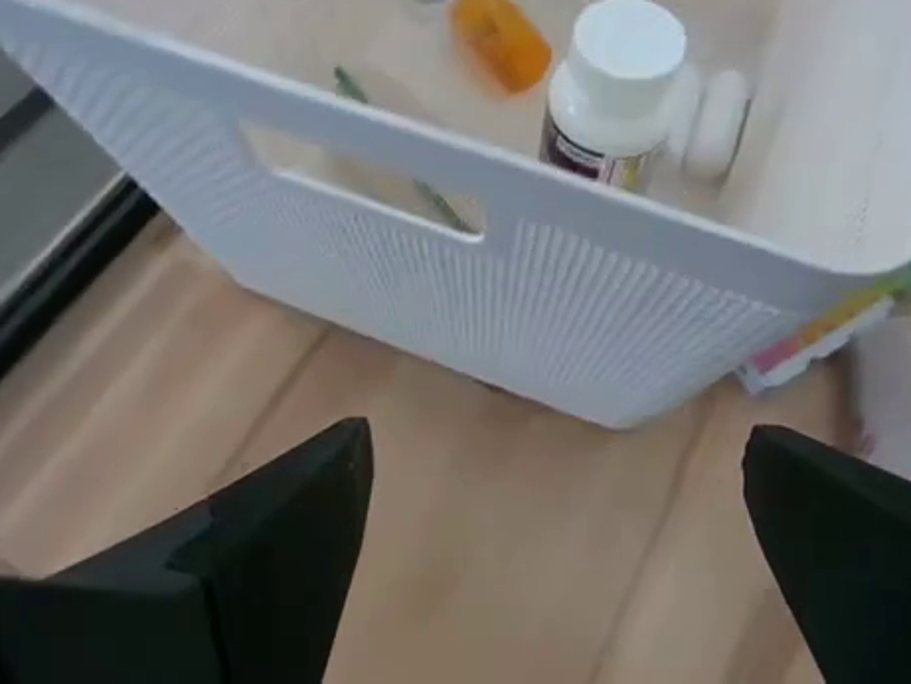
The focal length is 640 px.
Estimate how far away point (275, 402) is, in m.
0.349
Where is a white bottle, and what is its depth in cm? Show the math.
Position in the image: (605, 127)
Endpoints: (557, 69), (666, 105)
Apparent span = sqrt((666 - 557)**2 + (105 - 69)**2) = 115 px
True span ~ 5.0 cm
Distance = focal length * true span / apparent span = 640 * 5.0 / 115 = 27.8 cm
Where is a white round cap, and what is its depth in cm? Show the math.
Position in the image: (627, 52)
Endpoints: (574, 29), (673, 79)
Apparent span = sqrt((673 - 574)**2 + (79 - 29)**2) = 111 px
True span ~ 4.7 cm
Distance = focal length * true span / apparent span = 640 * 4.7 / 111 = 27.1 cm
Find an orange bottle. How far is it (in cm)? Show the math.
Position in the image: (491, 28)
Endpoints: (474, 54), (524, 16)
Apparent span = sqrt((524 - 474)**2 + (54 - 16)**2) = 63 px
True span ~ 4.0 cm
Distance = focal length * true span / apparent span = 640 * 4.0 / 63 = 40.6 cm
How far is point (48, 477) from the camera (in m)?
0.329
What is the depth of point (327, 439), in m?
0.096
